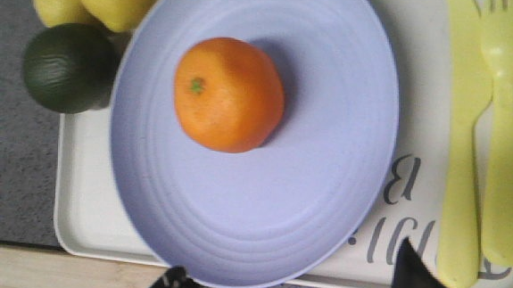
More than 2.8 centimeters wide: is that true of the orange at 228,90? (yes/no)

yes

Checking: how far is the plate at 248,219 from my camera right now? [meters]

Its depth is about 0.312 meters.

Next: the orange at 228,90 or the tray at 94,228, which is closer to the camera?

The orange is the nearer one.

